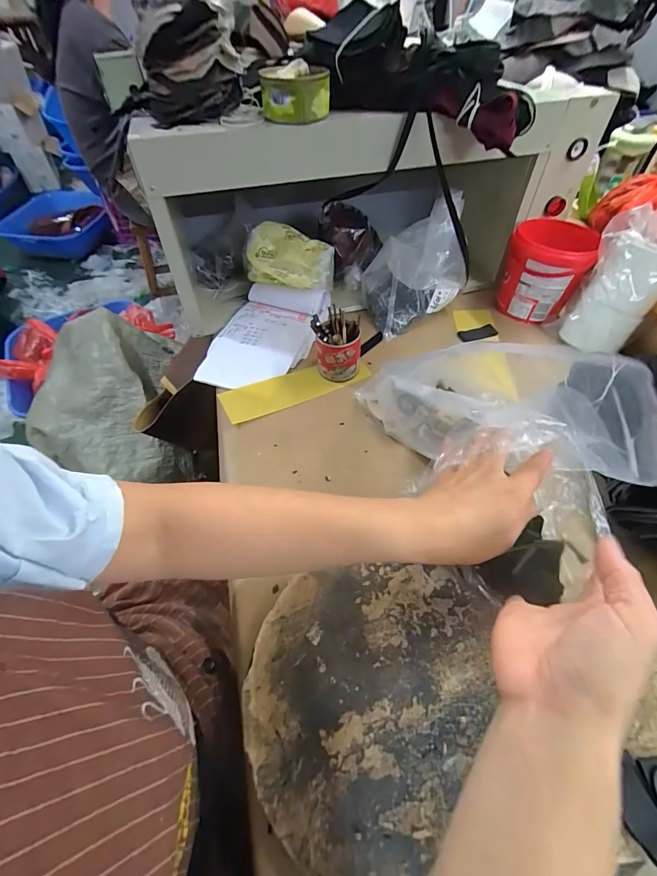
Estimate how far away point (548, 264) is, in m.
0.589
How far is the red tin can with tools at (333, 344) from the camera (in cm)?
56.4
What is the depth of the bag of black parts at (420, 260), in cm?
64.8
